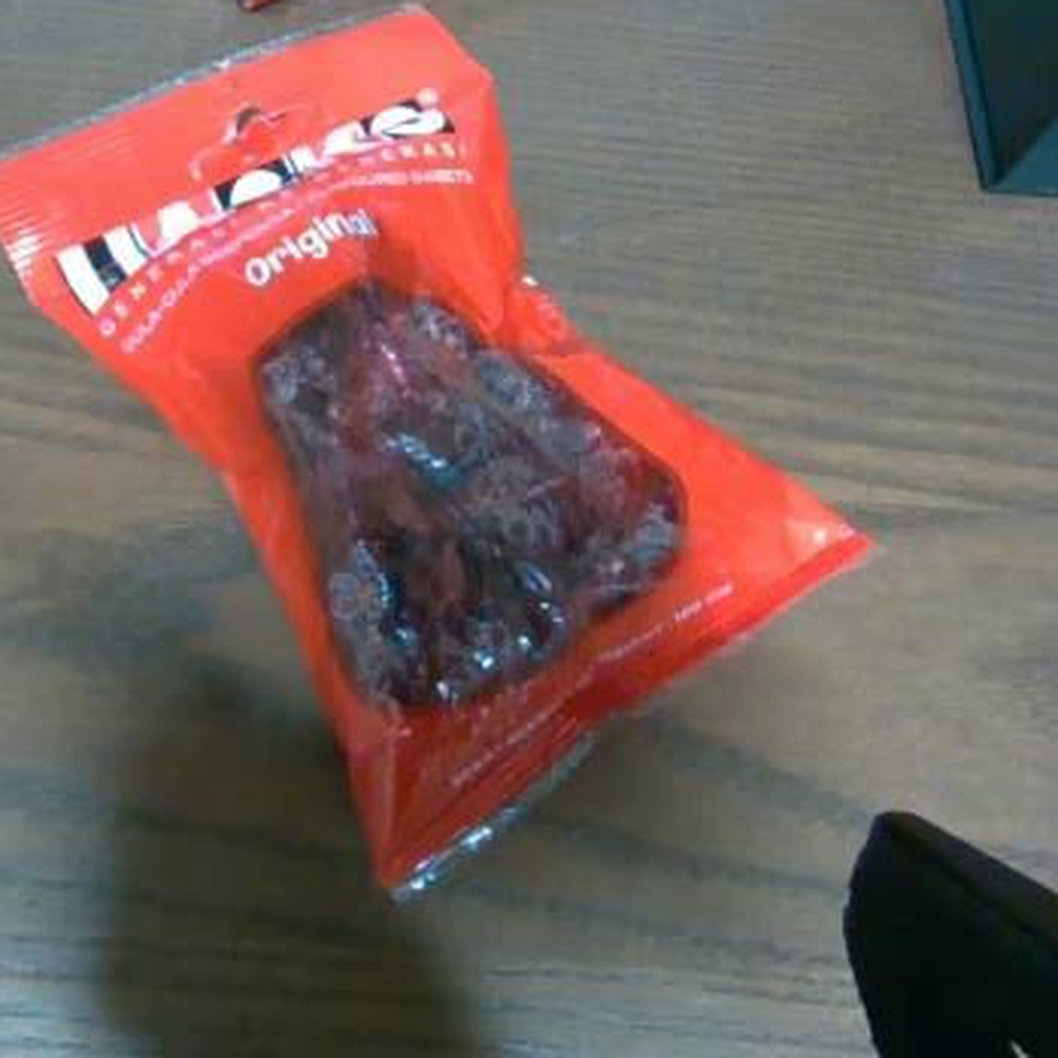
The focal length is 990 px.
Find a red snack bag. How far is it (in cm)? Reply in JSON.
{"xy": [398, 468], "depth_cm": 18.0}
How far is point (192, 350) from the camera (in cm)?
18.9
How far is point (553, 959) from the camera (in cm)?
18.5
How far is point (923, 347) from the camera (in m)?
0.234
